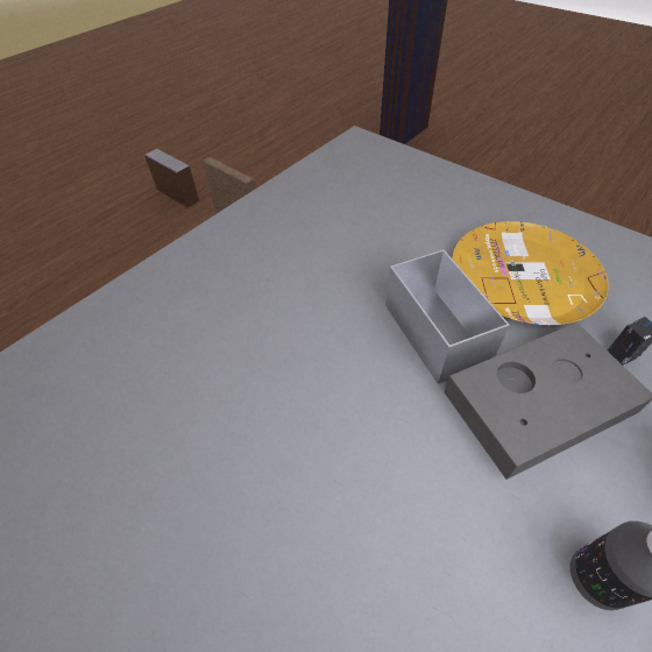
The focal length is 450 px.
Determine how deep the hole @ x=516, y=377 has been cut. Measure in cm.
1.3

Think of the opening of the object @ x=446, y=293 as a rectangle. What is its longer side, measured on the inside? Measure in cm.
15.5

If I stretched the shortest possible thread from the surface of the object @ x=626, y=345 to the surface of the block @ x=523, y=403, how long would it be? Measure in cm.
3.8

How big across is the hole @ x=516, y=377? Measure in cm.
4.9

